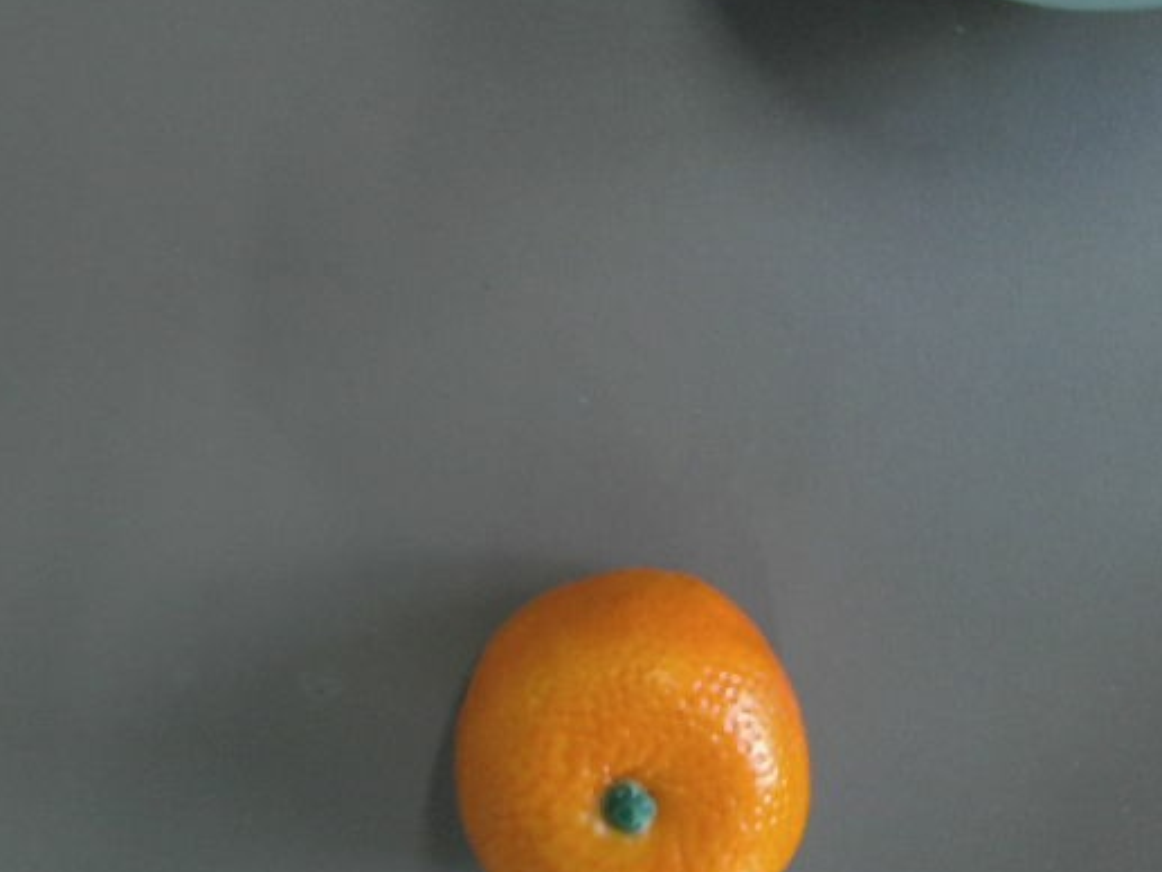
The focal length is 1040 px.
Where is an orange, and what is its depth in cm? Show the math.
Pixel: (634, 769)
Opposite edges: (457, 737), (803, 737)
Span in pixels = 803 − 457 = 346 px
Actual span ≈ 6.6 cm
Depth = focal length × actual span ÷ span in pixels = 1040 × 6.6 ÷ 346 = 19.8 cm
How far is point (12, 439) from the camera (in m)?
0.250
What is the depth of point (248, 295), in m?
0.248
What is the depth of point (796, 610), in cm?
24.0
